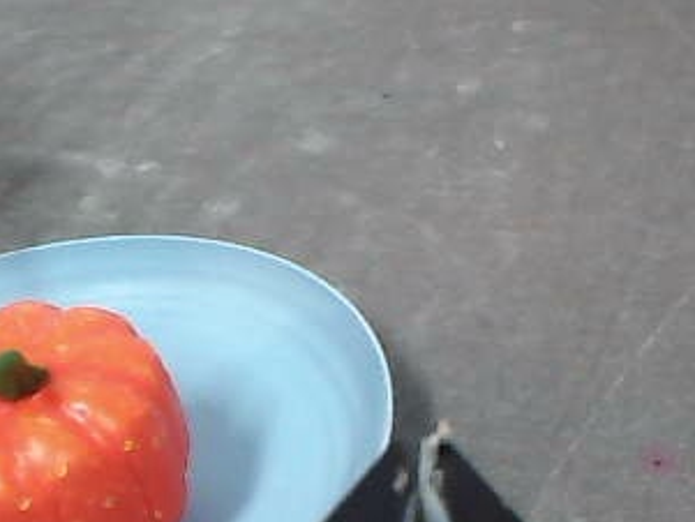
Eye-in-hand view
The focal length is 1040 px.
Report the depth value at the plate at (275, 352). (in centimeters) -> Close to 33.8 cm.
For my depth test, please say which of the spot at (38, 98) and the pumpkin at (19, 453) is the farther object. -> It would be the spot at (38, 98).
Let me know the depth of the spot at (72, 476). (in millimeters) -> It's about 242 mm away.
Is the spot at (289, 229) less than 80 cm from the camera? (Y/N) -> Y
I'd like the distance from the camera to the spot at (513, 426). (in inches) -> Depth: 12.1 in.
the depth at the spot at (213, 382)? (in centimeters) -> 33.5 cm or so.
